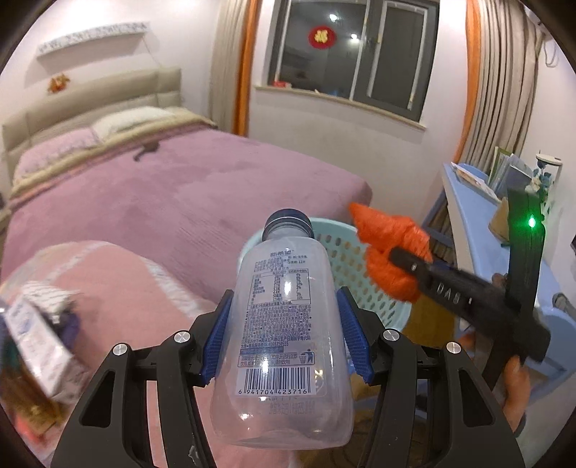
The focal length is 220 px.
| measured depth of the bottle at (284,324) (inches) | 3.3 |
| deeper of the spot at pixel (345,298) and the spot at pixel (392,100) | spot at pixel (392,100) |
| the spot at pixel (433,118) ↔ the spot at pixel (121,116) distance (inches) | 91.8 |
